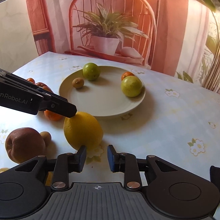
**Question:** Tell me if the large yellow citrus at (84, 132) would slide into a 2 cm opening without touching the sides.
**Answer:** no

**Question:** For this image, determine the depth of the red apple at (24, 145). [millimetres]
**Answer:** 154

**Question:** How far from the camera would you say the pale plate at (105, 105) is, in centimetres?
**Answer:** 26.5

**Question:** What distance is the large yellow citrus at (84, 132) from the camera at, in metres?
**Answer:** 0.146

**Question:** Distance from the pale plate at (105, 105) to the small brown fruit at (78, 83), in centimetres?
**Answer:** 9.0

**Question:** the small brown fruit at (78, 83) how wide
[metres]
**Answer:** 0.029

